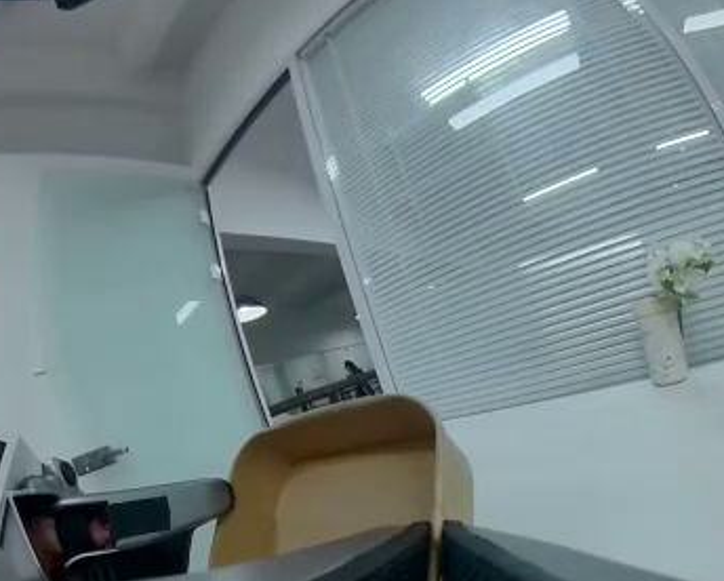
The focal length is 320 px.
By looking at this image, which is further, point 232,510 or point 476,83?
point 476,83

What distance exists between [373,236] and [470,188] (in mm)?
346

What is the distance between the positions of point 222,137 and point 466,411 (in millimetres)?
1796

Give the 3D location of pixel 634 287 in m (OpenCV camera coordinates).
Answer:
(0.593, -0.038, 0.556)

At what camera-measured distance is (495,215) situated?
0.792 meters

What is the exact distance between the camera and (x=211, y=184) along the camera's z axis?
6.386 ft

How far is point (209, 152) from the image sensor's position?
179.6 cm

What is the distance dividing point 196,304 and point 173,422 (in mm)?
582

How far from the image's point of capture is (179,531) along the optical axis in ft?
0.442

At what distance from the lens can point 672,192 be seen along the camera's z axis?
1.650ft

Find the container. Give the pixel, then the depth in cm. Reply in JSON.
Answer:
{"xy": [318, 483], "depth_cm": 17.5}

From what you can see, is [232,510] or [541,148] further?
[541,148]

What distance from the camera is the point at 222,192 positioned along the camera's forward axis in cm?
215.0

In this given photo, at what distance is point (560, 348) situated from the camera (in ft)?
2.176

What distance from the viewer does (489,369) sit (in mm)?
787

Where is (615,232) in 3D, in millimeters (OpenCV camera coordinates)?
(555, -162, 591)

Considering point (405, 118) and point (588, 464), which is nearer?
point (588, 464)

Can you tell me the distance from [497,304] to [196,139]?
6.645 feet
